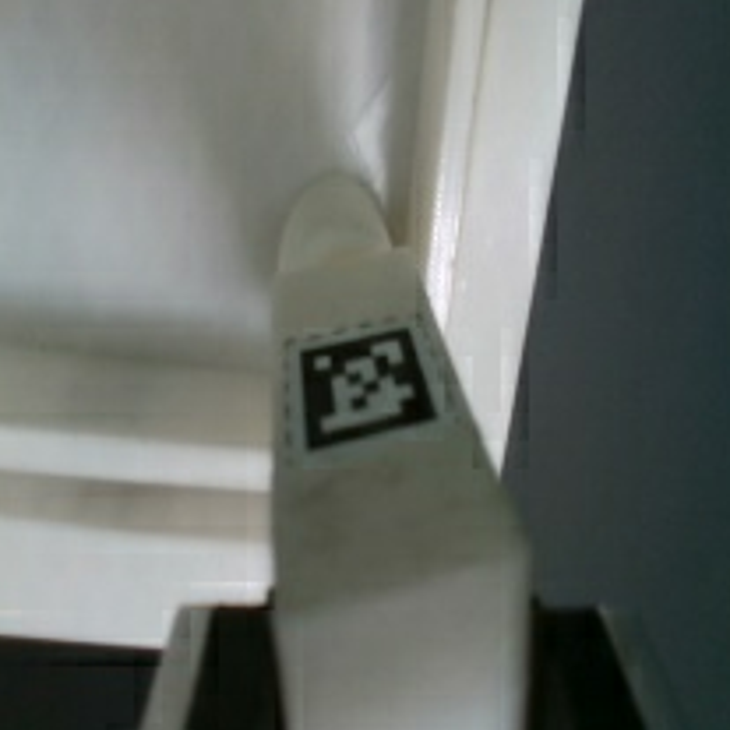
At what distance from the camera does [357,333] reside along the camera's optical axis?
0.341ft

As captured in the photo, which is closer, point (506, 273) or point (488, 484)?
point (488, 484)

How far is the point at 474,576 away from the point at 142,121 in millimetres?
116

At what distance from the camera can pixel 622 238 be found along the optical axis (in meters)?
0.173

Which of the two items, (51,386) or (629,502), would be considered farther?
(629,502)

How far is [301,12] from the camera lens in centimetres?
14.1

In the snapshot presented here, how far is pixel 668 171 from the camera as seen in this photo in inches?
6.68

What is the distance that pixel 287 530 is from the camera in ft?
0.215

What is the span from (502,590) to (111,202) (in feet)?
0.401

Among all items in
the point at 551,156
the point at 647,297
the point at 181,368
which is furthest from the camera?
the point at 647,297

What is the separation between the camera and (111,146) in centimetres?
14.2

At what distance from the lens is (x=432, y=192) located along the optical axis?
0.134 meters

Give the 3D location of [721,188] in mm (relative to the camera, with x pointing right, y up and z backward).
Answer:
(111, 31, -173)

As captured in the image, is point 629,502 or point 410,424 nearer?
point 410,424

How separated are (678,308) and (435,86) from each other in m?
0.102

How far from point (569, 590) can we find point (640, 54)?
0.349ft

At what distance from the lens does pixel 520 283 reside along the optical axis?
0.139 meters

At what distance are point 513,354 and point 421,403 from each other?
2.62 inches

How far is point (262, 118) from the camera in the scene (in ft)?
0.478

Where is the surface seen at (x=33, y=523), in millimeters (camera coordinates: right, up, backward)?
(-80, -22, -136)

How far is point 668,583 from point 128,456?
0.190 metres

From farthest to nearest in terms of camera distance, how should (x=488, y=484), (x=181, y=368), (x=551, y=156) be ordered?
(x=181, y=368), (x=551, y=156), (x=488, y=484)

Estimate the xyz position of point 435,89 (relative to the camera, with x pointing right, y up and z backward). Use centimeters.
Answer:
(1.7, 3.7, -13.4)
